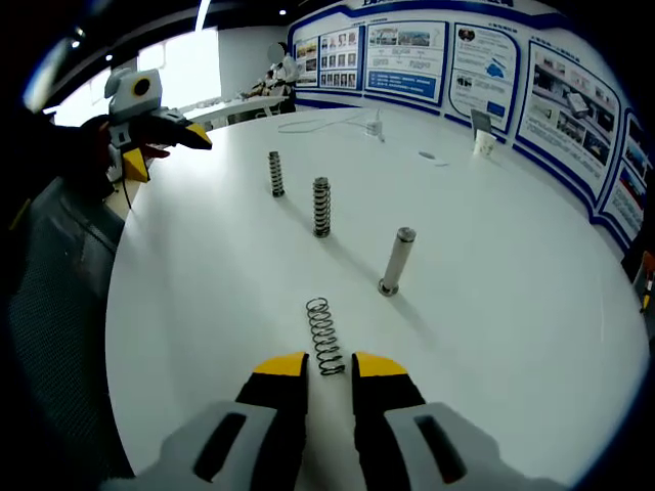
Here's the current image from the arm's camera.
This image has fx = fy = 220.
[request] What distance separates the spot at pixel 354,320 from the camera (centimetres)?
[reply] About 14.5 cm.
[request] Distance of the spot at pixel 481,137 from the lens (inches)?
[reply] About 18.3 in from the camera.
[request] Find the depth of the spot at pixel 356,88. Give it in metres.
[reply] Approximately 2.352 m.
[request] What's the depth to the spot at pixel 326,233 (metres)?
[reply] The camera is 0.206 m from the spot at pixel 326,233.
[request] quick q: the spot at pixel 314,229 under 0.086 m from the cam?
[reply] No.
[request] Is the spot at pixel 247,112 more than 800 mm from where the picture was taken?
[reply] Yes.
